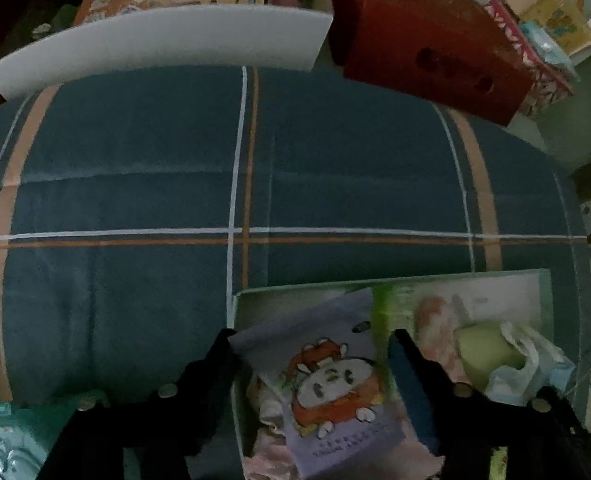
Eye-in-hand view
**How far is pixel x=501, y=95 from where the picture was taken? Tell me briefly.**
From the lens, pixel x=501, y=95 is about 33.6 cm away.

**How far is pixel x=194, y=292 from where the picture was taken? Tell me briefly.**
From the lens, pixel x=194, y=292 is about 16.9 cm away.

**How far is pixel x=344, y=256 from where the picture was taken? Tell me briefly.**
From the lens, pixel x=344, y=256 is about 19.4 cm away.

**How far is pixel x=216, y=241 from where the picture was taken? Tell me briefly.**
From the lens, pixel x=216, y=241 is about 17.9 cm away.

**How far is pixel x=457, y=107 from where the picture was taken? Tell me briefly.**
From the lens, pixel x=457, y=107 is about 35.7 cm away.

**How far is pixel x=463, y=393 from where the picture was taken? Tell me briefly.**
From the lens, pixel x=463, y=393 is about 7.0 cm away.

